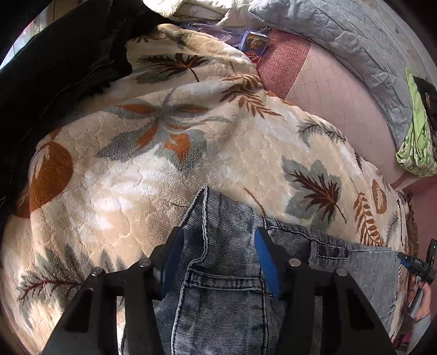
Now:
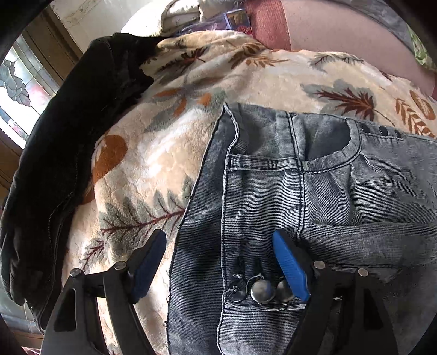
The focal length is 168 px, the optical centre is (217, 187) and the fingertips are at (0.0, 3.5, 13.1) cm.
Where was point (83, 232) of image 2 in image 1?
[17, 255]
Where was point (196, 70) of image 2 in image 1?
[184, 90]
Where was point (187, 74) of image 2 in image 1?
[172, 90]
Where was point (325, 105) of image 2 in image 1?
[296, 193]
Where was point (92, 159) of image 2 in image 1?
[29, 171]
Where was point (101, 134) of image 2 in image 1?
[47, 132]
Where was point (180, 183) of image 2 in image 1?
[134, 258]
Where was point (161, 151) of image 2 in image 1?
[114, 205]
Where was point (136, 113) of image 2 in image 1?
[94, 124]
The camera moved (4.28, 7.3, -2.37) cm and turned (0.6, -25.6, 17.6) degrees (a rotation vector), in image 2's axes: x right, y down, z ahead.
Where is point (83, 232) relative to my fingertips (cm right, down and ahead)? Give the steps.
Same point in image 1: (17, 255)
Lens distortion: too large to triangulate
Depth: about 16.9 cm
Right of the camera: about -18.5 cm
Down from the camera: about 6.2 cm
Offset = (right, down, depth) - fingertips = (-18.5, 6.2, 16.9) - (0.0, 3.5, 13.1) = (-18.5, 2.7, 3.8) cm
Would the fingertips close on that exact spot? no
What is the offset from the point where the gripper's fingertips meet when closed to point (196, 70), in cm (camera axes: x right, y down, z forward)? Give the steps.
Same point in image 1: (184, 90)
Lens distortion: too large to triangulate
Depth: about 23.2 cm
Right of the camera: about -3.6 cm
Down from the camera: about -19.7 cm
Offset = (right, down, depth) - fingertips = (-3.6, -19.7, 23.2) - (0.0, 3.5, 13.1) = (-3.6, -23.2, 10.1) cm
Would the fingertips close on that exact spot? no
